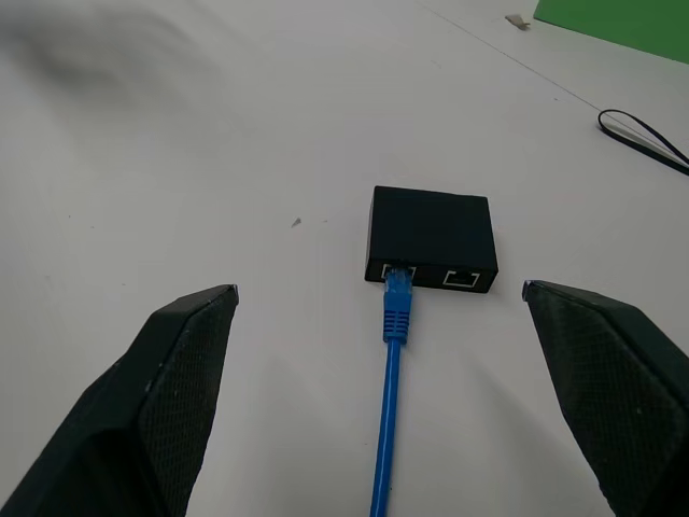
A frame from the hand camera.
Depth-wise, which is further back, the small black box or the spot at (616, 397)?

the small black box

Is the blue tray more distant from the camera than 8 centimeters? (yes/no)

I'd need a view that shows the blue tray, and this one doesn't.

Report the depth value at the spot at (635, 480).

6.4 centimeters

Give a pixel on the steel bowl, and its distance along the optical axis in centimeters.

I'd need a view that shows the steel bowl, and this one doesn't.

